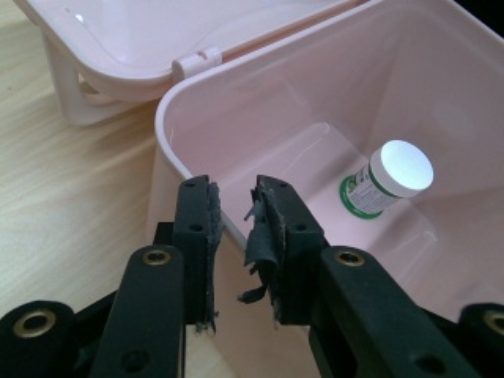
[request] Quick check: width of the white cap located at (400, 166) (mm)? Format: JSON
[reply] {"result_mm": 38}
